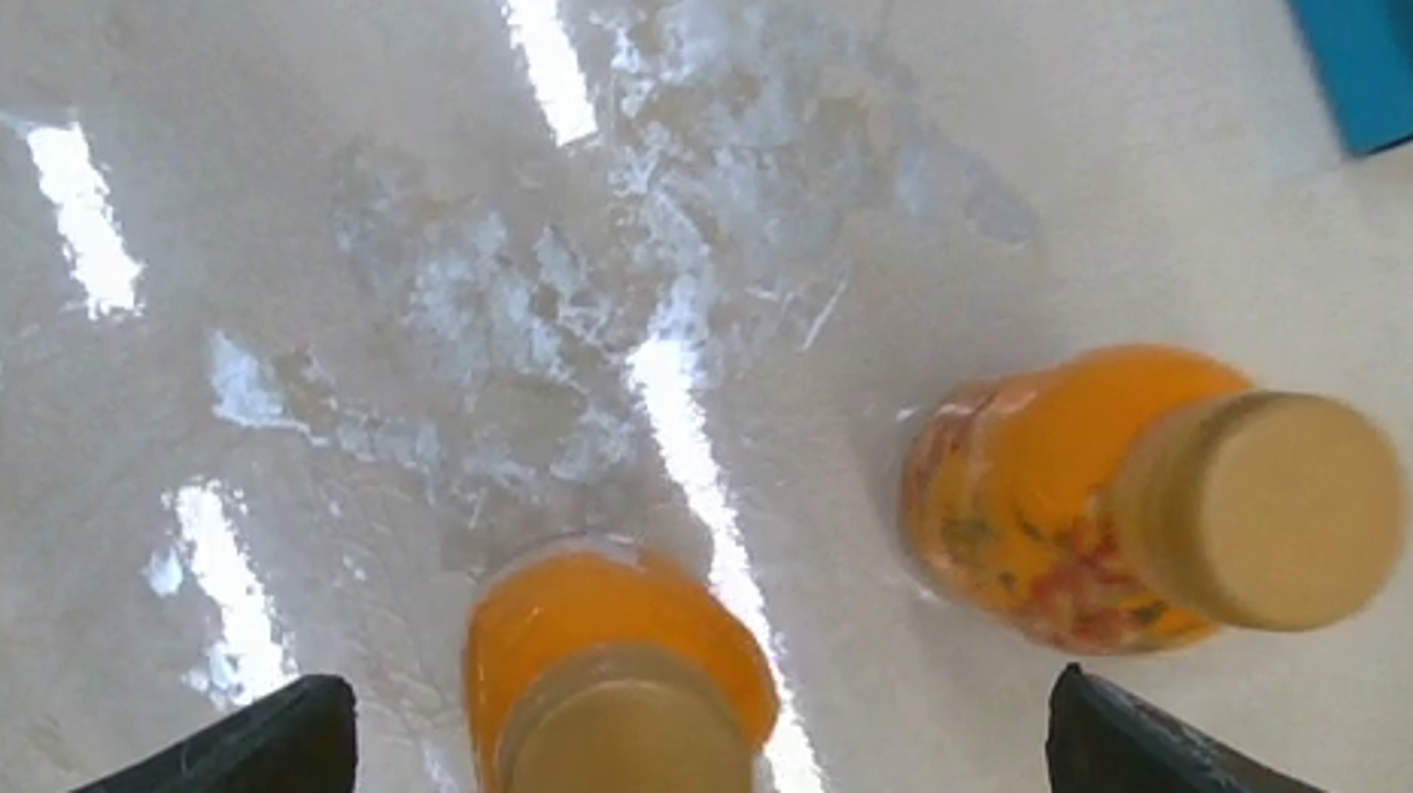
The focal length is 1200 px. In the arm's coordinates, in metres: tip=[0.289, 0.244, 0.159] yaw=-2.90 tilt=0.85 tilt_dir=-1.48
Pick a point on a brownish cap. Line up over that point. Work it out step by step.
Brownish cap: pixel (627, 755)
Spot straight below the gripper: (658, 656)
Offset right in the picture ≈ -0.006 m
Offset up in the picture ≈ -0.014 m
Picture right, in the arm's axes = (cos(yaw), sin(yaw)) = (cos(-2.90), sin(-2.90)) = (-0.971, -0.239)
Picture up, in the arm's axes = (-sin(yaw), cos(yaw)) = (0.239, -0.971)
Move = offset right × picture right + offset up × picture up = -0.006 × (-0.971, -0.239) + (-0.014) × (0.239, -0.971) = (0.002, 0.015) m
Target = tip + move = (0.289, 0.244) + (0.002, 0.015) = (0.291, 0.259) m
Distance to move = √(0.002² + 0.015²) = 0.015 m
Already lined up (within 0.02 m)? 0.015 < 0.02, so yes
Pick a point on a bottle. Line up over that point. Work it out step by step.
Bottle: pixel (1125, 496)
Spot straight below the gripper: (658, 656)
Offset right in the picture ≈ 0.085 m
Offset up in the picture ≈ 0.026 m
Picture right, in the arm's axes = (cos(yaw), sin(yaw)) = (cos(-2.90), sin(-2.90)) = (-0.971, -0.239)
Picture up, in the arm's axes = (-sin(yaw), cos(yaw)) = (0.239, -0.971)
Move = offset right × picture right + offset up × picture up = 0.085 × (-0.971, -0.239) + 0.026 × (0.239, -0.971) = (-0.076, -0.046) m
Target = tip + move = (0.289, 0.244) + (-0.076, -0.046) = (0.213, 0.198) m
Distance to move = √((-0.076)² + (-0.046)²) = 0.089 m
Already lined up (within 0.02 m)? 0.089 ≥ 0.02, so no
